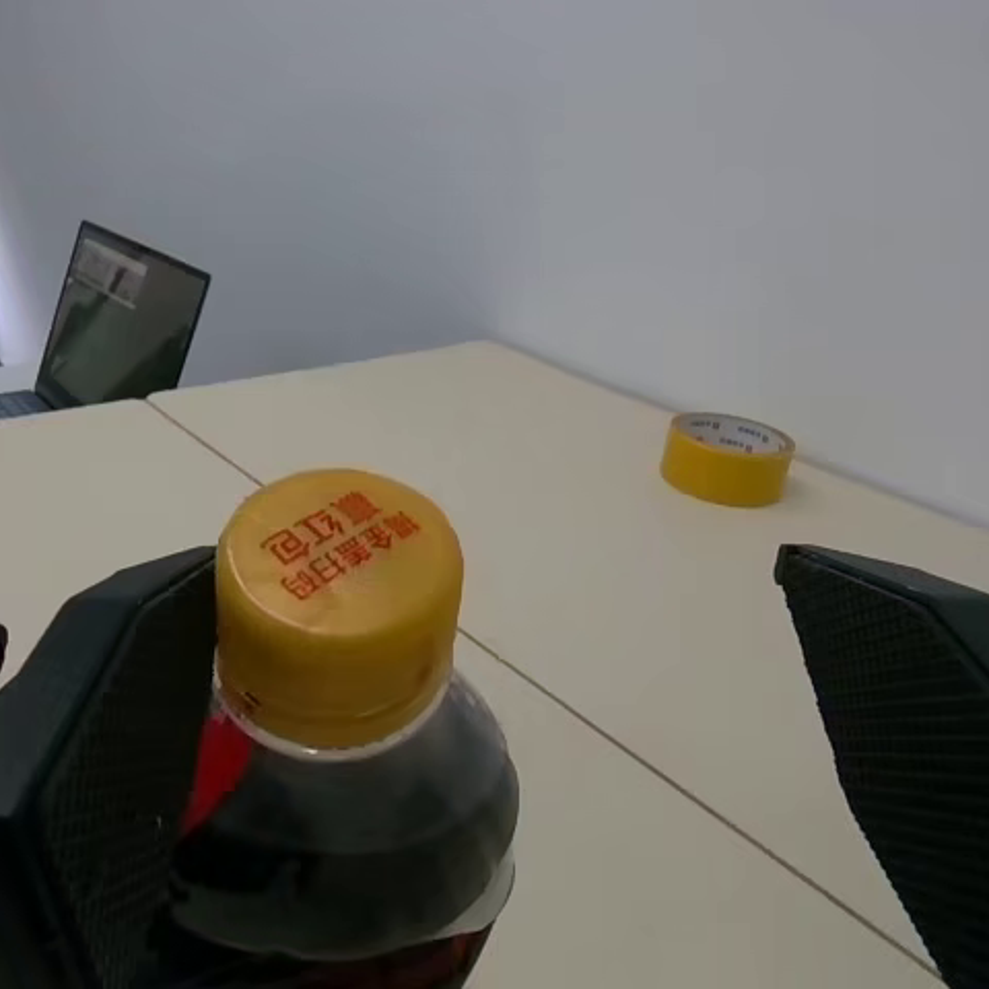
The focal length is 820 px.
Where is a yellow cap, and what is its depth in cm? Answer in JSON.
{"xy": [338, 561], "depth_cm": 8.5}
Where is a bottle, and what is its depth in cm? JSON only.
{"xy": [343, 860], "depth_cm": 9.0}
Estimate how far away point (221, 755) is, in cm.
8.8
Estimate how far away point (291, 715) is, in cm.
8.3
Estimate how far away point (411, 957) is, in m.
0.10
